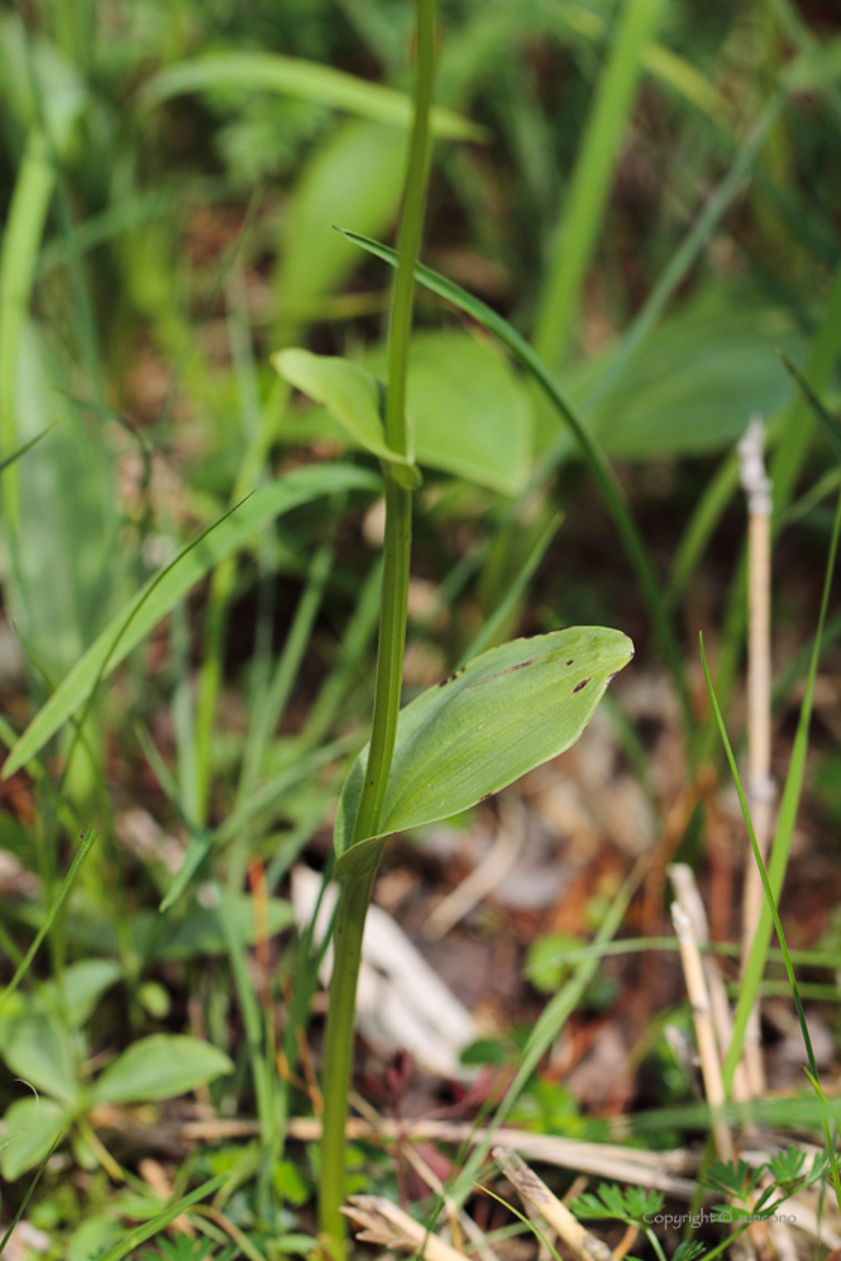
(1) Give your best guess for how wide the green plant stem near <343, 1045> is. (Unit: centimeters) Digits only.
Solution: 0.5
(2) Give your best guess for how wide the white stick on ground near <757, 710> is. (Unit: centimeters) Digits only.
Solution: 0.4
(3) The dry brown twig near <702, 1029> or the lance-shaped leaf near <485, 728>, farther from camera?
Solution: dry brown twig
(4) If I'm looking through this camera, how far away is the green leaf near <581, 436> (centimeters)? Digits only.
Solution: 25.9
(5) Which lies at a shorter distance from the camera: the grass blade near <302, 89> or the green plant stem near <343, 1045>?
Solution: green plant stem
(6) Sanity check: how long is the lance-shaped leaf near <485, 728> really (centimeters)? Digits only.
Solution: 5.5
